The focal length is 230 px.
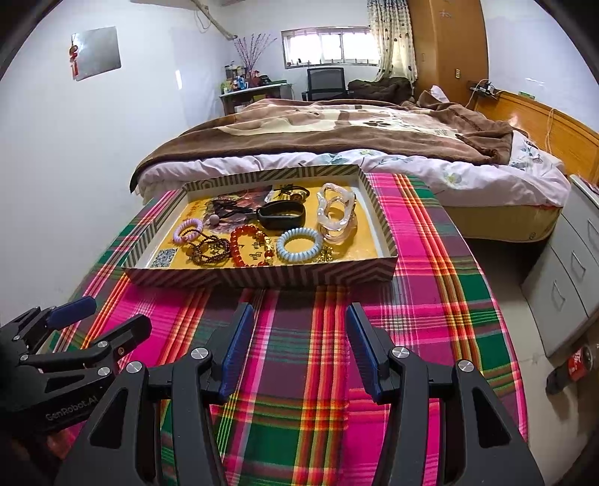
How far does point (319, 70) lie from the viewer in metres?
2.048

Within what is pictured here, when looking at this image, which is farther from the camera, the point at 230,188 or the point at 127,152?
the point at 127,152

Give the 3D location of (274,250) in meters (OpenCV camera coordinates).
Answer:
(-0.027, -0.001, 0.273)

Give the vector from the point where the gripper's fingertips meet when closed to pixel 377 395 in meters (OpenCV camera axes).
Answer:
(0.026, 0.013, -0.065)

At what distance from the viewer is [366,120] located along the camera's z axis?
1.054 metres

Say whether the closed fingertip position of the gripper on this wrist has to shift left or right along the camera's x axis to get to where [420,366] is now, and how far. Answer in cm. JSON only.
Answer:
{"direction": "right", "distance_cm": 4.3}

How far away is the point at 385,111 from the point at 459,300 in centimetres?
157.8

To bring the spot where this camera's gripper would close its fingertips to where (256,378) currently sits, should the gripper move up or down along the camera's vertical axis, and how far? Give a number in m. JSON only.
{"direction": "down", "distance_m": 0.067}

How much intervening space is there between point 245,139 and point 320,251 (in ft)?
2.478

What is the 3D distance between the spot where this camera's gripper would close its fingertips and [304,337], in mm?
73

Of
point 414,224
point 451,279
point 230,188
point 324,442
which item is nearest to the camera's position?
point 324,442

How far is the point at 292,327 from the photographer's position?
199mm

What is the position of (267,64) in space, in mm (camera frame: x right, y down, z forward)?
(-370, -2286, 2110)

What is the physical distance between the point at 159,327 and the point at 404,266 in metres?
0.276

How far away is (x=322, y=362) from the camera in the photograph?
17.1 centimetres

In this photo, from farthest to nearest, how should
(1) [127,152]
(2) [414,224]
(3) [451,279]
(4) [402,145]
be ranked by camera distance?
(1) [127,152] > (4) [402,145] > (2) [414,224] > (3) [451,279]

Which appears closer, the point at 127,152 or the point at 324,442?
the point at 324,442

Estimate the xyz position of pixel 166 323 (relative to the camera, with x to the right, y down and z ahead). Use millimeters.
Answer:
(-141, 78, 211)

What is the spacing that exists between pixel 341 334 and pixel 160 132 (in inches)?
76.42

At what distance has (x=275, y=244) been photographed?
0.281 metres

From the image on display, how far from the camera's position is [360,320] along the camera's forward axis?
9.9cm

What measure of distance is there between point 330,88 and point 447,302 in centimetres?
275.9

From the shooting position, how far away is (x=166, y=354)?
7.18 inches

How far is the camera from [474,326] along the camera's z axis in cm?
16.6

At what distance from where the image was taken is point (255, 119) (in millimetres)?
1050

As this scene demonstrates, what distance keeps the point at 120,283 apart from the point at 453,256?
45.2 cm
